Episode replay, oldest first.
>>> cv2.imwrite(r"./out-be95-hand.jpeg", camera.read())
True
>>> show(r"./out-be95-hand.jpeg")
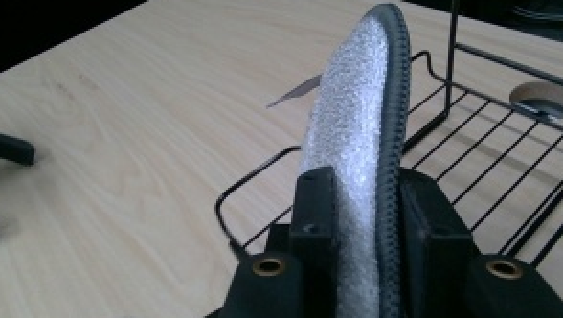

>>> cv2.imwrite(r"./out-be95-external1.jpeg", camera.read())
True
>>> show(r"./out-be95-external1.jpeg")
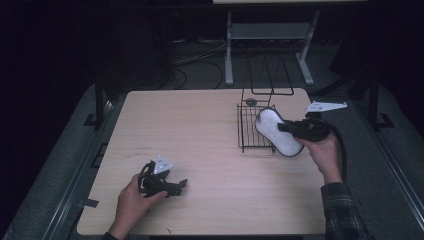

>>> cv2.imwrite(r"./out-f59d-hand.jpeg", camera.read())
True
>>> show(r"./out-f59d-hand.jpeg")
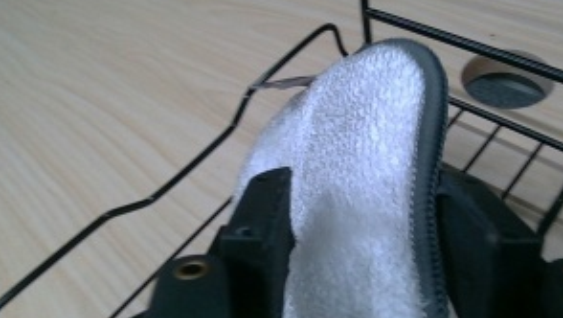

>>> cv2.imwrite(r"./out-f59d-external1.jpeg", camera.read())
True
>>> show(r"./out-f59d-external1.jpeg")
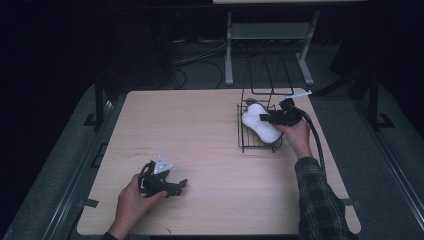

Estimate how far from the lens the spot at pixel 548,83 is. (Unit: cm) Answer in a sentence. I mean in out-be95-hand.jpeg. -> The estimated depth of the spot at pixel 548,83 from the camera is 31.9 cm.
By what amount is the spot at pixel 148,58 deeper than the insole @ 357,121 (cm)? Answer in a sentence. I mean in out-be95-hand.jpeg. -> Along the optical axis, the spot at pixel 148,58 is offset behind the insole @ 357,121 by 39.2 cm.
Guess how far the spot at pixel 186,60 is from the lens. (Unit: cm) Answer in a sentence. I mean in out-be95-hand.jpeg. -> The range from the camera to the spot at pixel 186,60 is 48.0 cm.
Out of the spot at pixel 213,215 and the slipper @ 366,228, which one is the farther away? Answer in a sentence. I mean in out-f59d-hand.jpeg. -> Of the spot at pixel 213,215 and the slipper @ 366,228, the camera is farther from the spot at pixel 213,215.
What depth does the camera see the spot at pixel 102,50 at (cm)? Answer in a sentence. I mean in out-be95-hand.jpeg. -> The depth at the spot at pixel 102,50 is 55.0 cm.
